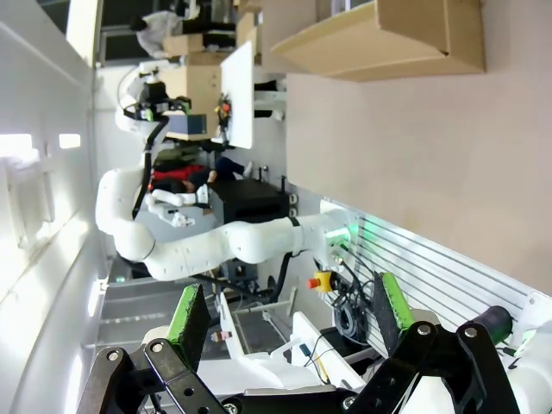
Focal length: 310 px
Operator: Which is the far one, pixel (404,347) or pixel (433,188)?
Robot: pixel (433,188)
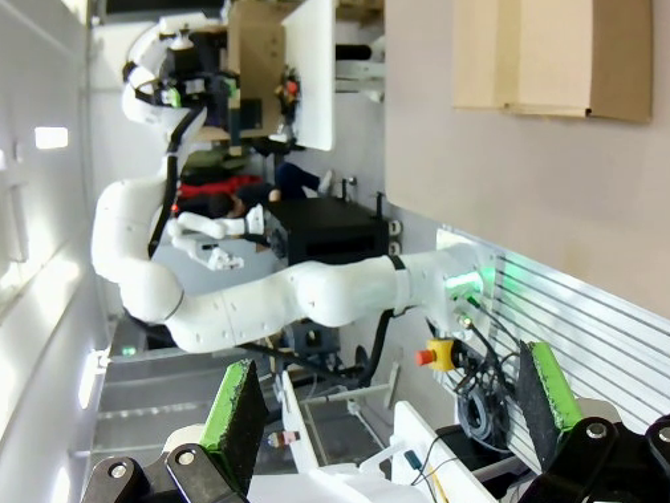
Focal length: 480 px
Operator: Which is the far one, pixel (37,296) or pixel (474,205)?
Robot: pixel (37,296)
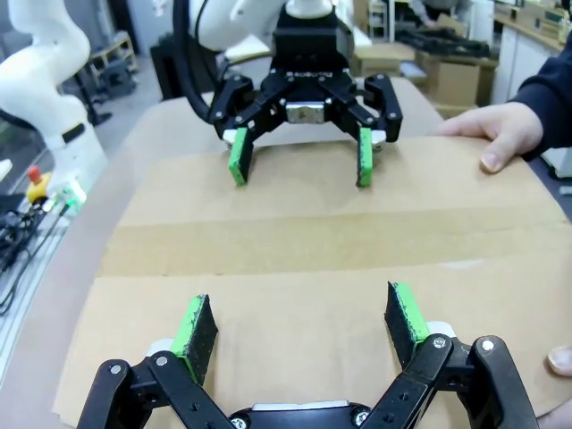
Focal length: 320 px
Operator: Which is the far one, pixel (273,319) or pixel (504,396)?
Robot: pixel (273,319)
